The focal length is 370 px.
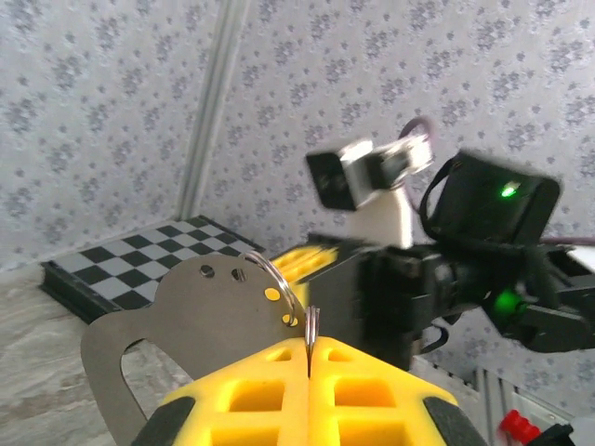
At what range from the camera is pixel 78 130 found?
1.874 ft

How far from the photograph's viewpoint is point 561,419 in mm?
643

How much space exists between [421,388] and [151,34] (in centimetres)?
70.9

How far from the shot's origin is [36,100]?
498 millimetres

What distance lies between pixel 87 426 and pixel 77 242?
1.250 ft

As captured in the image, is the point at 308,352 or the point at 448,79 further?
the point at 448,79

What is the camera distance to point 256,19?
2.406 ft

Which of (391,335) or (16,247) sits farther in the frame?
(16,247)

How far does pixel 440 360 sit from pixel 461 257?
0.567 m

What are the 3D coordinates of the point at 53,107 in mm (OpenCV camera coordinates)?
(-360, -168, 522)

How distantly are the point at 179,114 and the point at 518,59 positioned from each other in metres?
0.632

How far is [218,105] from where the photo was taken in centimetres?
80.4

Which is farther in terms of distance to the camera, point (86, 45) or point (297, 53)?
point (297, 53)

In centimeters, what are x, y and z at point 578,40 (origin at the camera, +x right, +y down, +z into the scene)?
(42.0, -27.8, 54.9)

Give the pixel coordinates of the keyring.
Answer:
(282, 281)

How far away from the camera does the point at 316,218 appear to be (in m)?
0.785

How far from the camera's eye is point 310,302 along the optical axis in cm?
18.4

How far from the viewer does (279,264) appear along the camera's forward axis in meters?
0.216
